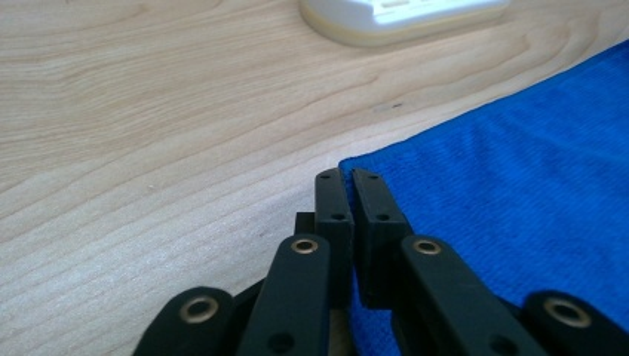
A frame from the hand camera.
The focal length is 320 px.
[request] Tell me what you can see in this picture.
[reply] The black fingers of a gripper point at the corner of a blue cloth lying on a light wooden surface, with part of a white object at the top edge.
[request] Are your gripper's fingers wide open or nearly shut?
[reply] Nearly shut
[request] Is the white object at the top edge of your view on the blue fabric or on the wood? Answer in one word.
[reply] Wood
[request] I need to know which is nearer the camera, the point at (399, 251) or the cloth at (521, 184). Reply in plain English.
[reply] Between the point at (399, 251) and the cloth at (521, 184), the one closer to the camera is the point at (399, 251).
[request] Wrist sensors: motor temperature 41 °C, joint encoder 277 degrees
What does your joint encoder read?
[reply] 277 degrees
[request] Depth comparison between the point at (288, 122) and the point at (15, 258): which is farther? Reply in plain English.
[reply] In this photo, of the point at (288, 122) and the point at (15, 258), the more distant one is the point at (288, 122).
[request] From where this photo was taken, how far away is the point at (138, 128)? Answer in m. Reply in plain English.
[reply] In camera coordinates, the point at (138, 128) has a depth of 0.131m.
